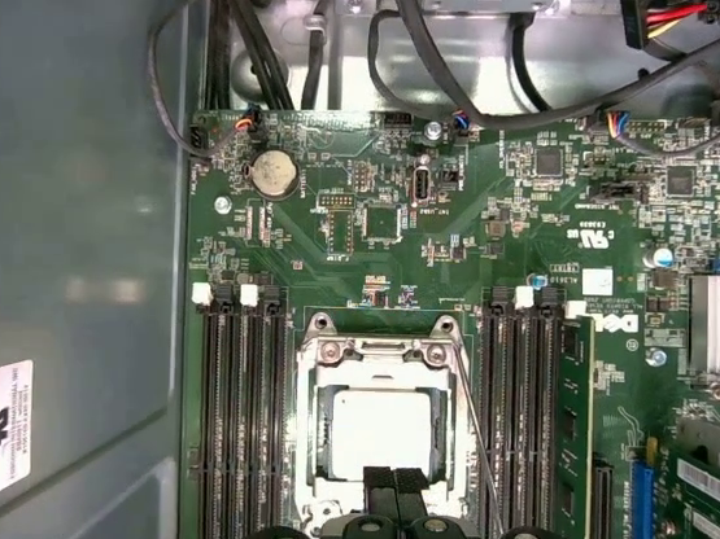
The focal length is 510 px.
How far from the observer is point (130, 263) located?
0.187 metres

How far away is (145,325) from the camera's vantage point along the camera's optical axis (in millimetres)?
200

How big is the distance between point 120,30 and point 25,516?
0.154 m

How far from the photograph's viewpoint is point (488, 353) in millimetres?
226

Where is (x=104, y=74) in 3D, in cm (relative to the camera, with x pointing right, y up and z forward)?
(-8.3, 6.4, 16.5)

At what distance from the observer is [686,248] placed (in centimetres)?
22.7

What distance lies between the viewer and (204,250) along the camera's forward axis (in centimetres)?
23.4

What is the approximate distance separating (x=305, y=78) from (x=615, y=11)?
0.154 metres

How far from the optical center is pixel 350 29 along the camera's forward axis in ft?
0.815

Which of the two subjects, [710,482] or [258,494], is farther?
[258,494]

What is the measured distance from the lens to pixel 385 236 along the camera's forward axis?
0.759ft

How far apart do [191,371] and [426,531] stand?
0.510ft

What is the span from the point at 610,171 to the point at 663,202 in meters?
0.027

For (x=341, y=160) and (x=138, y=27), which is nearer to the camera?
(x=138, y=27)

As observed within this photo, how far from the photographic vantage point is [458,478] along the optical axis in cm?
22.7

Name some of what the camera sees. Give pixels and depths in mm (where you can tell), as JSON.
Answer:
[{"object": "thin wire locking lever", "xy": [478, 434]}, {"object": "cpu cover", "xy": [317, 434], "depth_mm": 228}]

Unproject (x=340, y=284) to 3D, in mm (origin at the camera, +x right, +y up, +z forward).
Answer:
(-9, -7, 231)
